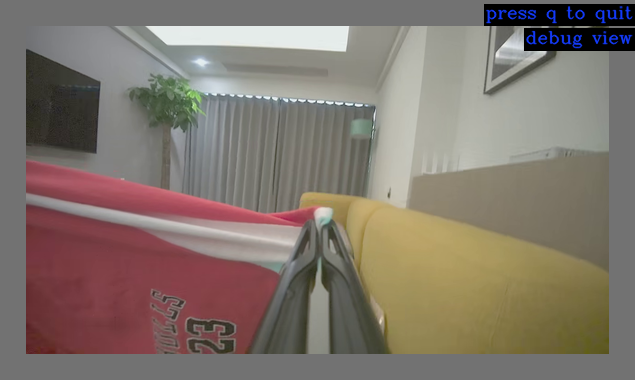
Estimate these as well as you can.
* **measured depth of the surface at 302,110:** 11.5 ft
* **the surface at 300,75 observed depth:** 10.9 ft
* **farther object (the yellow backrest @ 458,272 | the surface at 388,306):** the surface at 388,306
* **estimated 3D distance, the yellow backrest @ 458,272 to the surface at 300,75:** 11.9 ft
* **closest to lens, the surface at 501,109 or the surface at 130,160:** the surface at 501,109
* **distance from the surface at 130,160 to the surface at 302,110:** 7.8 ft
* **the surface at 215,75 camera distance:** 11.4 ft
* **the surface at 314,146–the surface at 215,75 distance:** 6.3 ft
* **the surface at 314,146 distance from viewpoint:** 11.6 ft
